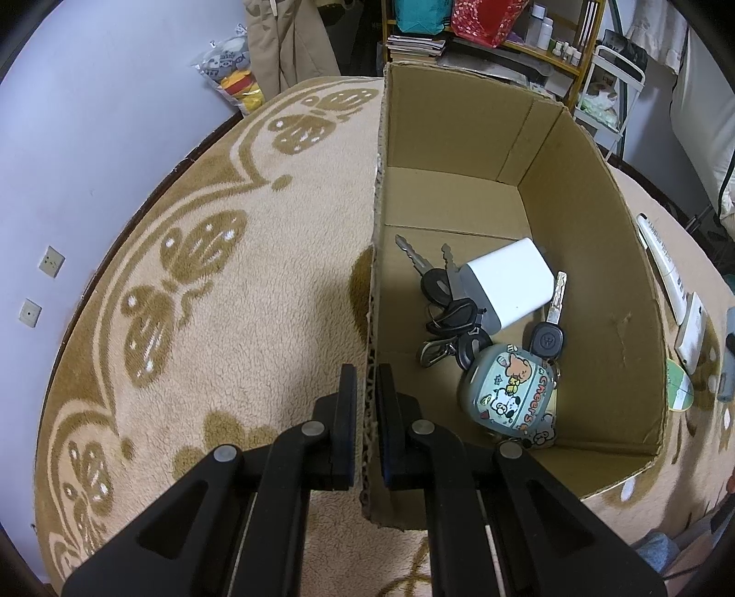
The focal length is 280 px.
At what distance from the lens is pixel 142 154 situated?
2.215 feet

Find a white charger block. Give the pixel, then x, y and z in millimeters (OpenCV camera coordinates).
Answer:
(510, 285), at (99, -10, 172)

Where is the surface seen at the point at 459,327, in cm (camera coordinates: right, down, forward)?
(6.3, 1.8, 17.9)

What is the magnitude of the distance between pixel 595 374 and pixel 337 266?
201mm

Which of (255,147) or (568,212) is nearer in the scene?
(568,212)

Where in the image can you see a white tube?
[659,261]

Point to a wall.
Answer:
[92,115]

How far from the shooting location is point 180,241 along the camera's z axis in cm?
25.1

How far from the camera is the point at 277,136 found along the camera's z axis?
12.21 inches

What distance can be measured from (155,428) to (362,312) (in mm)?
203

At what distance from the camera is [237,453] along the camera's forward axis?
0.209 feet

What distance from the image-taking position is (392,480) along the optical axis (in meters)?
0.062

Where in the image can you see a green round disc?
(679, 383)

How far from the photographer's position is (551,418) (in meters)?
0.158

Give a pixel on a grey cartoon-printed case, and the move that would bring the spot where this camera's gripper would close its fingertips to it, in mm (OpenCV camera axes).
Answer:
(510,391), offset (84, 17, 9)

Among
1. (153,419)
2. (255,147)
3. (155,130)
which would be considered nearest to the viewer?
(153,419)

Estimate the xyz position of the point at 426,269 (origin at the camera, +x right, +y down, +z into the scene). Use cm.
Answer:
(4.7, -2.2, 20.5)

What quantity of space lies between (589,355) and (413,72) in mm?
223

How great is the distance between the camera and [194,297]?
219 mm

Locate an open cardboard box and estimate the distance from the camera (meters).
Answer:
(592, 256), 0.138 meters

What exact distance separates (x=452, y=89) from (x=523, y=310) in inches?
6.47

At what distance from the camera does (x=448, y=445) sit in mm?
68
